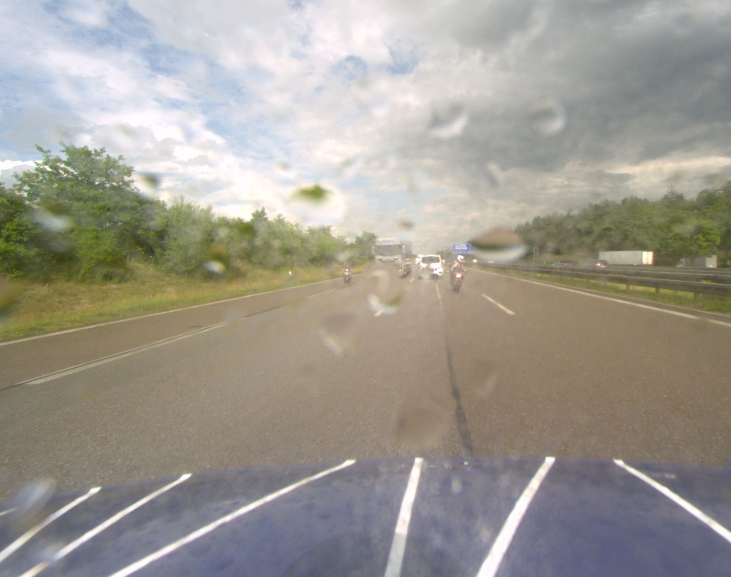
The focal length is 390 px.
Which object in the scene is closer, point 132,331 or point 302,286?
point 132,331

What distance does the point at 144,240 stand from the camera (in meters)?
27.1

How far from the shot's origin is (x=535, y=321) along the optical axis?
9.46 meters

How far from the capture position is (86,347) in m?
9.30

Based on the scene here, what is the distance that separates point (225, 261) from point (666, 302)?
28497mm

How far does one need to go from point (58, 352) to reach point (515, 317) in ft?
33.9

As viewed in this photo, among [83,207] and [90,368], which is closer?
[90,368]

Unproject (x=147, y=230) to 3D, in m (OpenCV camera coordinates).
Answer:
(-13.82, -3.88, 27.38)

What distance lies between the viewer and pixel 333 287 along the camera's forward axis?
2555 cm

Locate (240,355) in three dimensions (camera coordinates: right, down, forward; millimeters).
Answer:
(-2217, 1215, 7656)

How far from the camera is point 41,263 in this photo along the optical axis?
1927 cm

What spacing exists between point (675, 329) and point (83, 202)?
2869 centimetres

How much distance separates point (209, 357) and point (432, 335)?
173 inches

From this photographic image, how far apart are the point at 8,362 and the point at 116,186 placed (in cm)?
2334

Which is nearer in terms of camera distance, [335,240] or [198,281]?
[198,281]

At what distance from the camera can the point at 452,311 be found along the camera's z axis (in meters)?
12.2

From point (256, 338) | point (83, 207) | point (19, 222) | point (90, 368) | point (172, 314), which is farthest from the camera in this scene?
point (83, 207)

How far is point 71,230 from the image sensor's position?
76.2ft

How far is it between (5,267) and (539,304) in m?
21.0

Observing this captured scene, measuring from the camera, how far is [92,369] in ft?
23.8

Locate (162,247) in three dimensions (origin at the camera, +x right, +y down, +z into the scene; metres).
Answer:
(-13.19, -2.79, 27.97)

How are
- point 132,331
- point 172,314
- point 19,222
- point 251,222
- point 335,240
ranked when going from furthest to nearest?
point 335,240, point 251,222, point 19,222, point 172,314, point 132,331

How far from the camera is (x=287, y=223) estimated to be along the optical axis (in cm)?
5310
